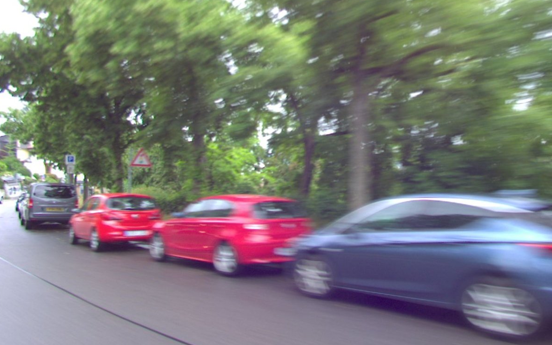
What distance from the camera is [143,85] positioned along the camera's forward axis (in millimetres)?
11410

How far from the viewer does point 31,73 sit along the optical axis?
56.6ft

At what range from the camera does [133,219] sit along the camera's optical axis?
12.3 metres

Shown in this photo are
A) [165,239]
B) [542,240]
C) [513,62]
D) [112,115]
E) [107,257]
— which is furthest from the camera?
[112,115]

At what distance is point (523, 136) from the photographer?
9449 millimetres

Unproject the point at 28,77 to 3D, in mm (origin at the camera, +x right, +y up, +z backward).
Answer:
(-10041, 3755, -20072)

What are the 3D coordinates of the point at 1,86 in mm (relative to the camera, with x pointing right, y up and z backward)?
(-9196, 2820, -16670)

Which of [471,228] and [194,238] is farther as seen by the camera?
[194,238]

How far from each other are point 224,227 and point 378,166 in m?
9.46

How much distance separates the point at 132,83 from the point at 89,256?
4.23 m

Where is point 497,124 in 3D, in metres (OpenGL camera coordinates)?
(4.49, 0.94, -9.01)

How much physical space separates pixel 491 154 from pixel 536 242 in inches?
283

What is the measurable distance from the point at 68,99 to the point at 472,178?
580 inches

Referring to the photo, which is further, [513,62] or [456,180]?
[456,180]

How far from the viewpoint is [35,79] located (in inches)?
816

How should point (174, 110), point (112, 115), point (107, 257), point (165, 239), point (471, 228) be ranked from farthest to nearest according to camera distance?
point (112, 115) → point (174, 110) → point (107, 257) → point (165, 239) → point (471, 228)

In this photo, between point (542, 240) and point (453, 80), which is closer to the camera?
point (542, 240)

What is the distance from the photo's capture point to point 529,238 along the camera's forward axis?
420 centimetres

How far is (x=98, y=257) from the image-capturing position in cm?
1173

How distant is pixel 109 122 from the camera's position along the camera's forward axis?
64.2 feet

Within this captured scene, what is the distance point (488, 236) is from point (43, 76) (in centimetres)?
1739

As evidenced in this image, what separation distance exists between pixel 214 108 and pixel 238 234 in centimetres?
739

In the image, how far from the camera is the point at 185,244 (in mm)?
9229
